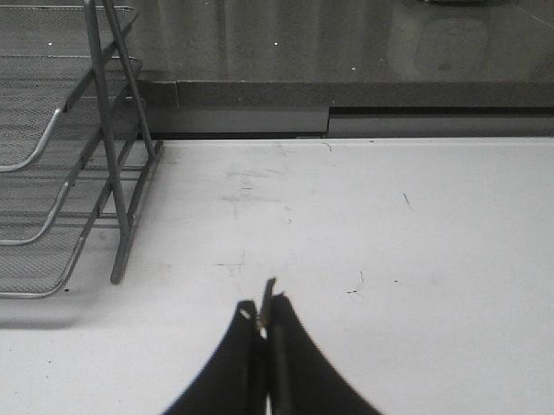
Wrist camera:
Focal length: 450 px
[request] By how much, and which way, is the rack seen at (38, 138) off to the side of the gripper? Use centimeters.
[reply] left 18.7 cm
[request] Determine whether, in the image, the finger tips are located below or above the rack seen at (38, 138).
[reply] below
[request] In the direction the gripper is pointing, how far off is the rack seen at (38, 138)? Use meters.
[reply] 0.277 m
